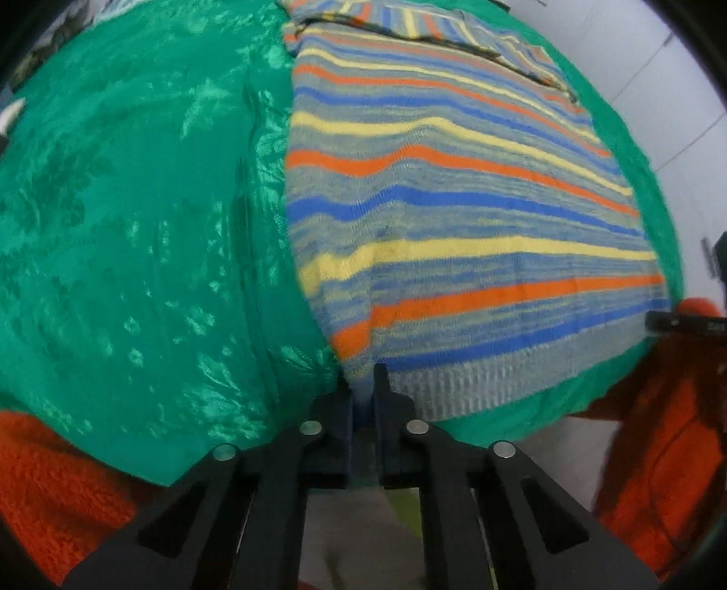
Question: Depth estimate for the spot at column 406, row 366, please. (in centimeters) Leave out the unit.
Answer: 11.1

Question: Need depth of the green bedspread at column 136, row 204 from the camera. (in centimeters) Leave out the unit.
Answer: 10.6

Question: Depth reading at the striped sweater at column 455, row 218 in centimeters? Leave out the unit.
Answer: 12.7

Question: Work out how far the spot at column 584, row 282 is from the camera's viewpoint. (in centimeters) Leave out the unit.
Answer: 14.1

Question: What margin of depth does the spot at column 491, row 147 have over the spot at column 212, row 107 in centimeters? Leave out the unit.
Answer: 2.1

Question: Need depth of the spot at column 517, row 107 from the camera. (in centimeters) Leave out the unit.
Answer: 17.7

